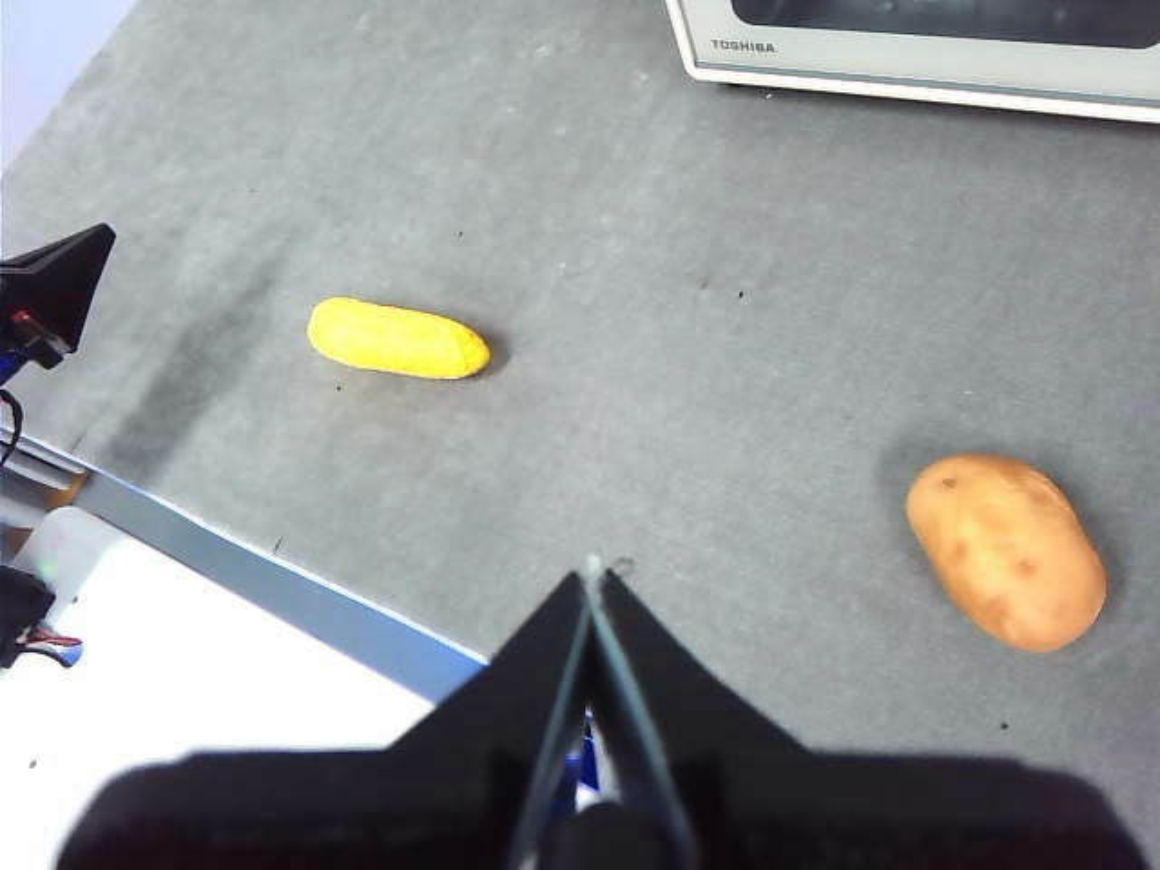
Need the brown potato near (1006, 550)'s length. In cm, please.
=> 8.9 centimetres
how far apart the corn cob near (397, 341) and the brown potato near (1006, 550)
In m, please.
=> 0.356 metres
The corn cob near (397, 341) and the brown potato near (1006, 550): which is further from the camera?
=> the corn cob
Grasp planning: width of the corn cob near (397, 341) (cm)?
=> 4.3 centimetres
